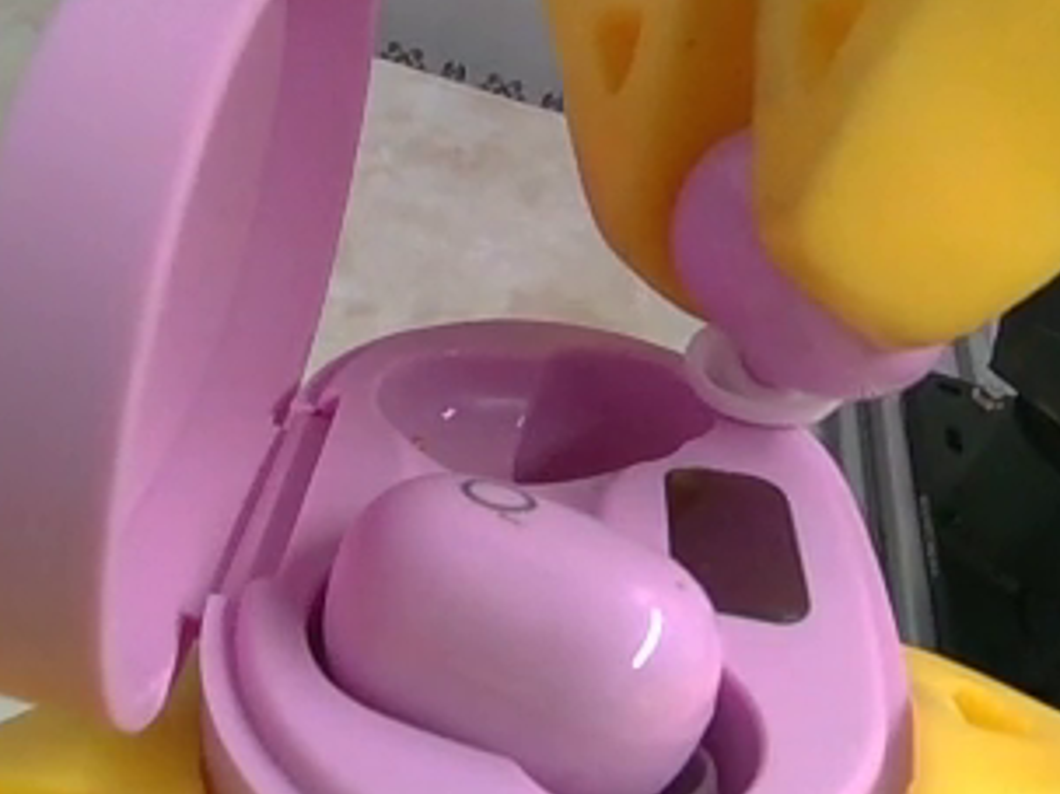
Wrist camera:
Which way across the photo must the open case at (145, 327) be dragged so that it reaches the seated bud at (512, 641)? Answer right or left. right
From the seated bud at (512, 641), which vertical direction in the image leads to the open case at (145, 327)? Say up or down. up
Is the 3 centimeters finger gap too small to fit the seated bud at (512, 641)? Write 1 for yes and 0 for no. 0
